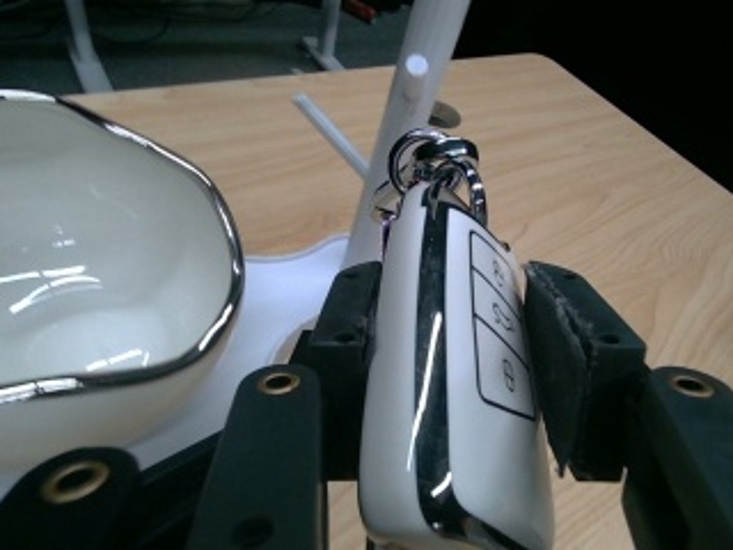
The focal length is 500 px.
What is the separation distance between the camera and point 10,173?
0.21 metres

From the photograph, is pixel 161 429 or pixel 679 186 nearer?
pixel 161 429

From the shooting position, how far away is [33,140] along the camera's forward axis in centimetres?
20.3

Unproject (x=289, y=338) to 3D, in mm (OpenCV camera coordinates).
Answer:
(-39, 32, 259)

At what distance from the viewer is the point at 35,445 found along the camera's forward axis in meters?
0.15

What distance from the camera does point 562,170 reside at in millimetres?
445

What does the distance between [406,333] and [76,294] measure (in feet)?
0.68

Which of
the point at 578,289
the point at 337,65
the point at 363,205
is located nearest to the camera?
the point at 578,289

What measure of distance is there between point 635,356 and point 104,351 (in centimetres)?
22.7

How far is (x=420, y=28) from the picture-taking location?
7.40 inches

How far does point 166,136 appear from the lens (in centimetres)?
36.2

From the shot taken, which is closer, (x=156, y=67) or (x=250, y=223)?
(x=250, y=223)

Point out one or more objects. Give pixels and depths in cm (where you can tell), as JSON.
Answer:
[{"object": "white car key fob", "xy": [459, 402], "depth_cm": 7.2}, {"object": "silver key ring", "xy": [431, 161]}]

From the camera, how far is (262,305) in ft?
0.88

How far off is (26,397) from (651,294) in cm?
37.6

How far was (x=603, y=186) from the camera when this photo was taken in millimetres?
442

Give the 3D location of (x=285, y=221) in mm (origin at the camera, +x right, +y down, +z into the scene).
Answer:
(-53, -35, 331)
